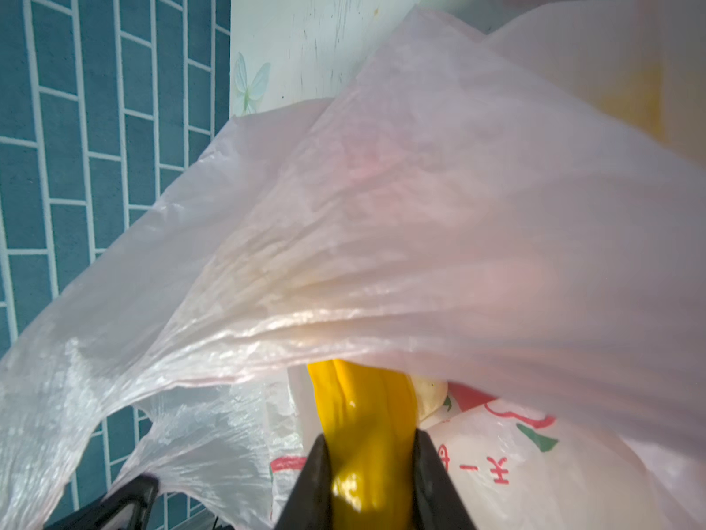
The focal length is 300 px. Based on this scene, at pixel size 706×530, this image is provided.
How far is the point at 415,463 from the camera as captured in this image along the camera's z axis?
70mm

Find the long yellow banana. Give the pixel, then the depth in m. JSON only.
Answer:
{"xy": [364, 436], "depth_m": 0.071}

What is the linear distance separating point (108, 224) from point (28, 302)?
133 mm

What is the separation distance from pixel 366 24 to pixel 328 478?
34.0 centimetres

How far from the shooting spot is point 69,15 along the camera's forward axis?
40.6cm

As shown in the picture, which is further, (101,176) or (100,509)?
(101,176)

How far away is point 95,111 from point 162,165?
0.305 feet

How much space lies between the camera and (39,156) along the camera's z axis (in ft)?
1.335

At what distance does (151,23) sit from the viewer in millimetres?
462

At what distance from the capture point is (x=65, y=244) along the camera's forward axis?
0.437m

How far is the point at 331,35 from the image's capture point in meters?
0.324

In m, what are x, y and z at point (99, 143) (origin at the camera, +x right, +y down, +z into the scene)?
(-0.354, -0.159, 0.445)

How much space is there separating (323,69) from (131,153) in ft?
1.086

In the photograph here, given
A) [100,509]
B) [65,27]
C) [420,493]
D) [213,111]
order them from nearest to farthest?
[420,493] → [100,509] → [65,27] → [213,111]

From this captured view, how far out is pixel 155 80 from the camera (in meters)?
0.475

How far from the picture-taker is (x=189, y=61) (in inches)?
19.73

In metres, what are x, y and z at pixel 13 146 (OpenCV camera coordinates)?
(-0.410, -0.134, 0.391)

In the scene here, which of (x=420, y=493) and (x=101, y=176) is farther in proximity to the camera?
(x=101, y=176)
